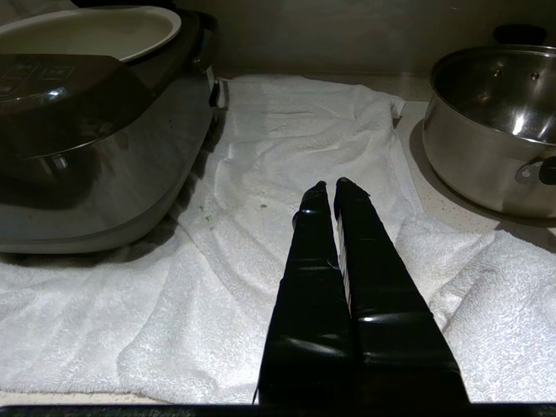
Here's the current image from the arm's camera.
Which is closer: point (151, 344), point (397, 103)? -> point (151, 344)
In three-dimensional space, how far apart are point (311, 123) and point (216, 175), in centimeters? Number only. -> 16.9
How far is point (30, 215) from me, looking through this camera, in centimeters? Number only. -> 32.6
